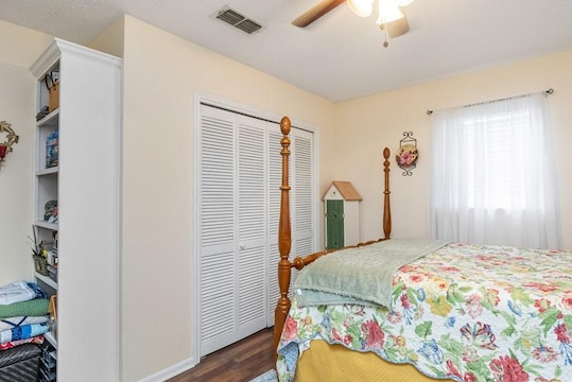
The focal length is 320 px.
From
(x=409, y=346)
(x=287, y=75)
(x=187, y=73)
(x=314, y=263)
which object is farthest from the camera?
(x=287, y=75)

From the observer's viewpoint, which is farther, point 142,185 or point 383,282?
point 142,185

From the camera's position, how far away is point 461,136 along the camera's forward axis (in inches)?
119

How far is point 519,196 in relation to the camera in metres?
2.73

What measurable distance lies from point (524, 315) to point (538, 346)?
0.41 ft

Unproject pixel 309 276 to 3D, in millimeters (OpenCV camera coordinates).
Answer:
(142, 517, 1888)

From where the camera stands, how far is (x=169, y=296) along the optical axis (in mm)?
2289

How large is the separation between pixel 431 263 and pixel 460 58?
188 cm

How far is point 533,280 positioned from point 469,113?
1949mm

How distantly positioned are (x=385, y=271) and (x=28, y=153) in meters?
2.56

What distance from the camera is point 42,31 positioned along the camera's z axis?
7.73ft

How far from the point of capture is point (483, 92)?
2955mm

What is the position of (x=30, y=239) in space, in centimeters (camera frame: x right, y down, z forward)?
(-184, 35, 232)

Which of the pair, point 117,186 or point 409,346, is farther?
point 117,186

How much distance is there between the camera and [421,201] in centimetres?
332

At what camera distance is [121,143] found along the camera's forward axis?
211 centimetres

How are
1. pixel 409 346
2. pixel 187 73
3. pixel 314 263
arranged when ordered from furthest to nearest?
pixel 187 73 → pixel 314 263 → pixel 409 346

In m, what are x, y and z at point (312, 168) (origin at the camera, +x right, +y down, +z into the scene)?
(0.32, -0.26, 3.73)

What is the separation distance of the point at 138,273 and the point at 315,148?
2355 millimetres

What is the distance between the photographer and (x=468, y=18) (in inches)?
83.9

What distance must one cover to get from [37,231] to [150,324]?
1.08 metres

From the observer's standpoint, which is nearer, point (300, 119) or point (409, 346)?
point (409, 346)

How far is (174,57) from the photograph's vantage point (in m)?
2.40
